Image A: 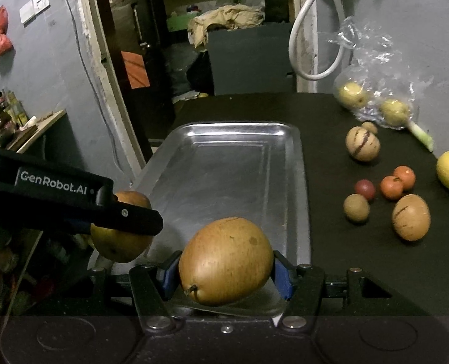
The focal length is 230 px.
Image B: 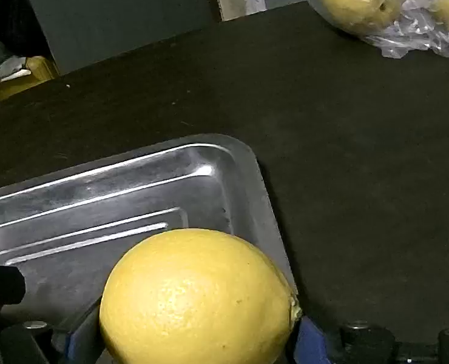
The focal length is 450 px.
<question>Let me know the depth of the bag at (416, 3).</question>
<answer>12.2 in.</answer>
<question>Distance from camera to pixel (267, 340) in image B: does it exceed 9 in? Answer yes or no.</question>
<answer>No.</answer>
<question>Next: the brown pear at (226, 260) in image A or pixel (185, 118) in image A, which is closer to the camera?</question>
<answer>The brown pear at (226, 260) in image A.</answer>
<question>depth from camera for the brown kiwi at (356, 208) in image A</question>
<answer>7.9 in.</answer>
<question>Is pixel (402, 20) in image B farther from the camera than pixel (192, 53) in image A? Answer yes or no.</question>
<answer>No.</answer>
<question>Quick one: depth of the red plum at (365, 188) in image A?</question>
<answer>8.7 in.</answer>
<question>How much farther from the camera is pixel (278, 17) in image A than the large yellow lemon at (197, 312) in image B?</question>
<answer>36.8 in.</answer>
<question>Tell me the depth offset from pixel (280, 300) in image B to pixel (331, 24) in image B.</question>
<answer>9.7 in.</answer>
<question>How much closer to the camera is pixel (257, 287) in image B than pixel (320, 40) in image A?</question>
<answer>19.2 in.</answer>
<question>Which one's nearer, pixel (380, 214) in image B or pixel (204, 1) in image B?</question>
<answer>Pixel (380, 214) in image B.</answer>
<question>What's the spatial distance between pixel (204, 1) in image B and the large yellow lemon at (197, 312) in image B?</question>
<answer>41.4 in.</answer>
